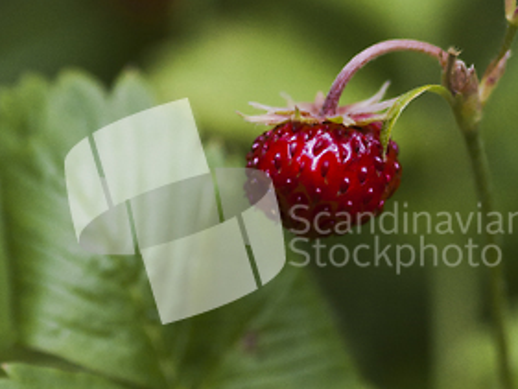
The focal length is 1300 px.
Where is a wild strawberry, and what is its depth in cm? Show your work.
Position in the image: (336, 148)
Edges: (282, 220), (421, 43)
Apparent size = sqrt((421 - 282)^2 + (220 - 43)^2) = 225 px
Real size ≈ 1.7 cm
Distance from the camera = focal length * real size / apparent size = 1300 * 1.7 / 225 = 9.8 cm
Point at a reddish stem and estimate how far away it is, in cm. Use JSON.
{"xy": [373, 56], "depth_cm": 9.4}
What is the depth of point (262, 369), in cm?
12.5
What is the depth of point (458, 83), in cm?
9.6
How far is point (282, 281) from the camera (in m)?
0.125
